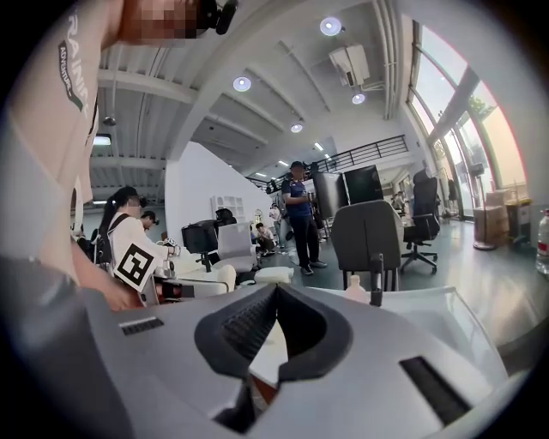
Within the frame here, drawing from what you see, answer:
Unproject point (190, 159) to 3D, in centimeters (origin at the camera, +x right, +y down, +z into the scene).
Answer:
(-234.0, -162.9, 300.0)

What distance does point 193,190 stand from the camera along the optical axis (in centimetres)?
302.9

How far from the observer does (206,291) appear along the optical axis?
0.585 ft

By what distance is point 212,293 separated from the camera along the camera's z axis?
182 mm

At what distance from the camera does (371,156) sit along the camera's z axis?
4371 millimetres

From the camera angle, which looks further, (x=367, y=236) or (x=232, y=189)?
(x=232, y=189)

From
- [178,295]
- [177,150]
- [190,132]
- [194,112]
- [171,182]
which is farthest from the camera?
[171,182]

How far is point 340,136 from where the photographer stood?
518.9 cm

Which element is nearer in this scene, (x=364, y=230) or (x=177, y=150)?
(x=364, y=230)

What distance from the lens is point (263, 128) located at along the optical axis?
606.2 centimetres

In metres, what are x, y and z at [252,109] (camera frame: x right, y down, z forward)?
(-1.010, -4.733, 4.545)

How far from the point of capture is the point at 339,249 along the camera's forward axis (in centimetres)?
77.0

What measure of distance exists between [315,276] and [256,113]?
6732 millimetres

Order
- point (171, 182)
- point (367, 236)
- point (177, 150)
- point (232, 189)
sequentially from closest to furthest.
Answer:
point (367, 236) < point (177, 150) < point (171, 182) < point (232, 189)

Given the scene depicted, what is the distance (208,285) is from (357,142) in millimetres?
6908

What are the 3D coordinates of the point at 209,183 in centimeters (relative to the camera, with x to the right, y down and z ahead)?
(-192.9, -102.5, 345.7)

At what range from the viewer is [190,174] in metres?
2.988

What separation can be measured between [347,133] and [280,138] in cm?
389.9

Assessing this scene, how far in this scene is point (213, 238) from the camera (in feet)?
6.660

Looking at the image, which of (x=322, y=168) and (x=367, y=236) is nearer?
(x=367, y=236)

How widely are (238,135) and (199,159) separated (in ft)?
12.547

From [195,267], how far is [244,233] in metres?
0.733

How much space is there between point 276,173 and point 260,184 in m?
1.398
